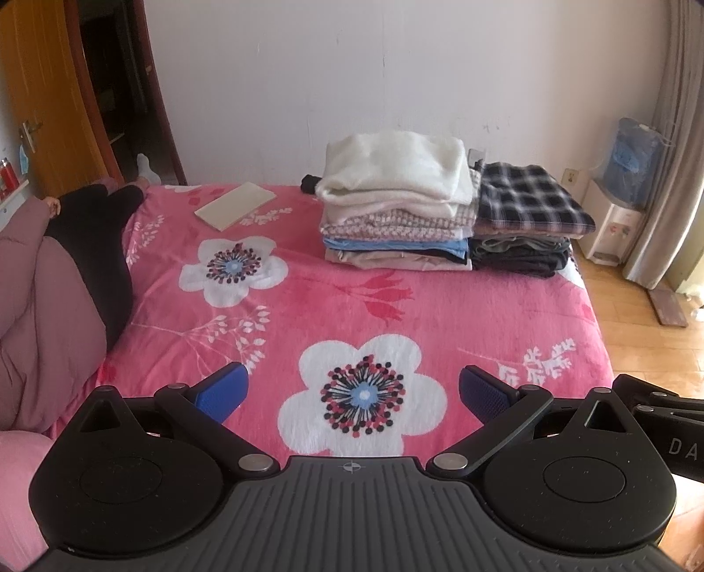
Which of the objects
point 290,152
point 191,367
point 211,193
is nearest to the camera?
point 191,367

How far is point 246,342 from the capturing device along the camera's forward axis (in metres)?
0.56

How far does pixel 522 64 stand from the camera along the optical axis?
1.03 meters

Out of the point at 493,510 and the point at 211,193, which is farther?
the point at 211,193

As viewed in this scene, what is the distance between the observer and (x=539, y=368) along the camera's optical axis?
0.49 m

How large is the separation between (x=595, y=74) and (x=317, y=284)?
59.67 inches

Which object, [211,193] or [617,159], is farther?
[617,159]

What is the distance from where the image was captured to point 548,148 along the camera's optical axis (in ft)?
4.21

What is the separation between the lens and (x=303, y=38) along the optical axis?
1.11m

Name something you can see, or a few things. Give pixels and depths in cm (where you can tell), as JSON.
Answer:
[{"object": "bed", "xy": [308, 308], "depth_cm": 60.9}, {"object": "board", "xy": [234, 205], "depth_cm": 84.1}, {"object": "person", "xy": [53, 282]}]

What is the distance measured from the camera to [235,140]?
5.057ft

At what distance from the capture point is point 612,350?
104.7 cm

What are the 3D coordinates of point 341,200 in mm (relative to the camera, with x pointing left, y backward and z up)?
(20, -558, 155)

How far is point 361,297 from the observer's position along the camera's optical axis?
2.059 ft

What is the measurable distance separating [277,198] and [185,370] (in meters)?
0.53

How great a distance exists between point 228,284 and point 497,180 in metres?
0.63

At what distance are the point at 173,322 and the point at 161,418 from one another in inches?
23.10

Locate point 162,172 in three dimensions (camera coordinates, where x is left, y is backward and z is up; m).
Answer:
(1.200, -1.727, 0.738)
